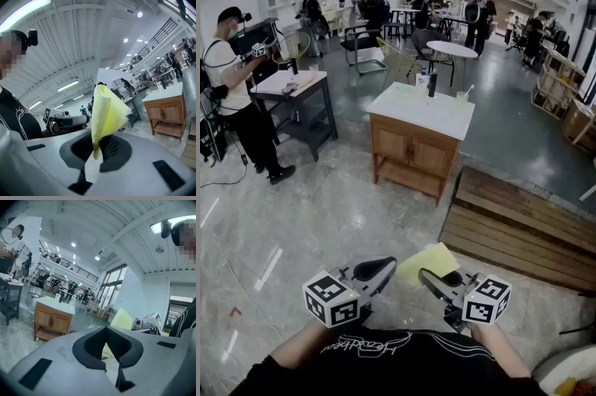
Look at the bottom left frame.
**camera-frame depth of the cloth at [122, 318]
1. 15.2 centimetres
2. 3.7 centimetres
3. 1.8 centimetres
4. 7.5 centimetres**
1. 15.2 centimetres

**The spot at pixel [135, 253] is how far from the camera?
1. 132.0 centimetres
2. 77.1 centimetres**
1. 132.0 centimetres

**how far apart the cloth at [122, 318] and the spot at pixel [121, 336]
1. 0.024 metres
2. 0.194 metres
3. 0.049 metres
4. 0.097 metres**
4. 0.097 metres

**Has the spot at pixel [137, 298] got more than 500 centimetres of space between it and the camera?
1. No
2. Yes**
1. No

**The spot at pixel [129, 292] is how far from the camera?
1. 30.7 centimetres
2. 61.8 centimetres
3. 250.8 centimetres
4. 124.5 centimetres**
3. 250.8 centimetres

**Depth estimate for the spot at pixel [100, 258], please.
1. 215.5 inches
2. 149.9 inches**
1. 215.5 inches

